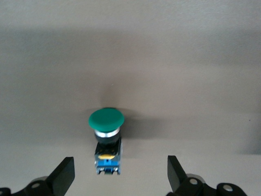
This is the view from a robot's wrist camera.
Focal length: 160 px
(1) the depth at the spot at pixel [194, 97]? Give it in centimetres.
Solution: Its depth is about 18.1 cm.
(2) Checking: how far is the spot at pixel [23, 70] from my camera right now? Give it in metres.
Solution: About 0.168 m from the camera.
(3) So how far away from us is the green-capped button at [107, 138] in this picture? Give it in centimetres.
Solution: 17.3 cm from the camera.
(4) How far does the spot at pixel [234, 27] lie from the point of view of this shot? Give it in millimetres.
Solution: About 147 mm.
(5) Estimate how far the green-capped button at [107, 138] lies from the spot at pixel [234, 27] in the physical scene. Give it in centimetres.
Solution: Around 16.7 cm, point to point.
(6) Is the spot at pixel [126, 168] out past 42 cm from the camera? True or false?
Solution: false
